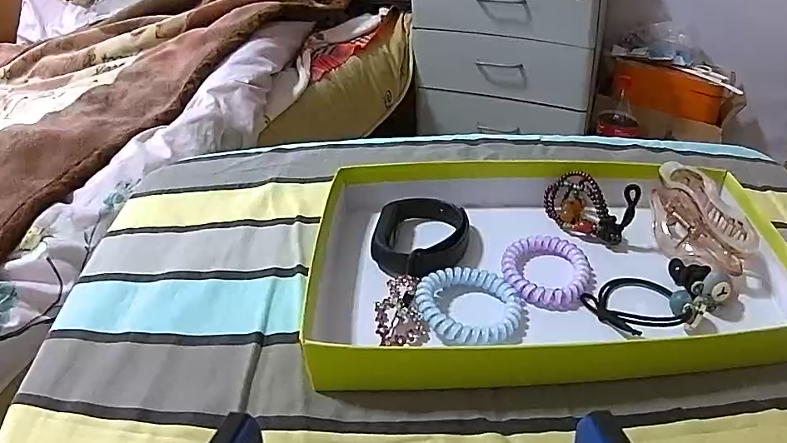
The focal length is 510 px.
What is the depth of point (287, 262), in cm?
30.4
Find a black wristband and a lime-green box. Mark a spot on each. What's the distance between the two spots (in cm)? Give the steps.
Black wristband: at (449, 249), depth ≈ 28.1 cm
Lime-green box: at (338, 365), depth ≈ 22.0 cm
Offset in the image plane ≈ 7.6 cm
Depth offset = 28.1 − 22.0 = 6.1 cm
Straight-line distance = √(offset in the image plane² + depth offset²) = √(7.6² + 6.1²) = 9.7 cm
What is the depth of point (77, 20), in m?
1.234
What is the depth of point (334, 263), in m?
0.292
